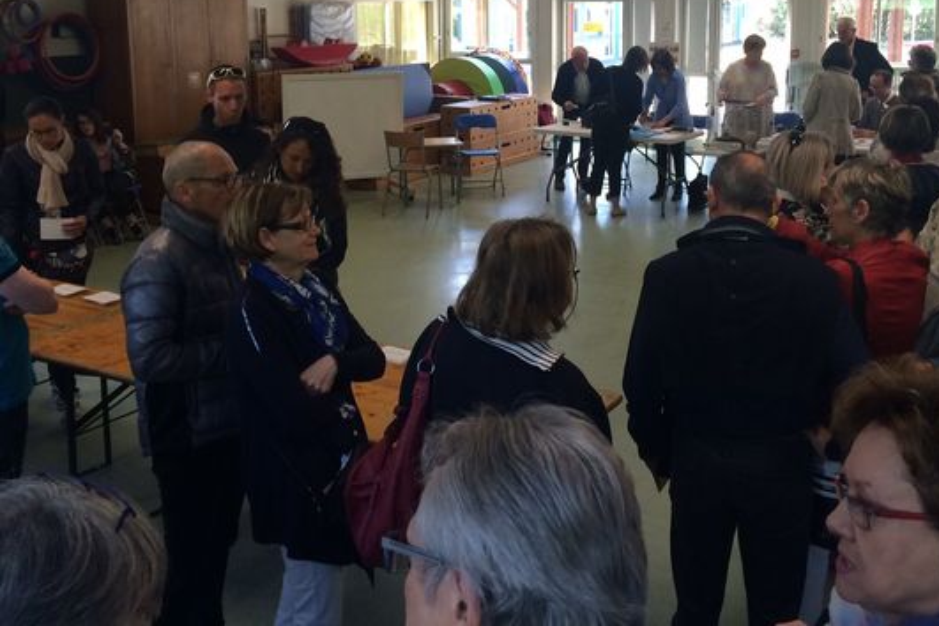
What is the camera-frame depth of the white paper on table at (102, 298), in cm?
462.5
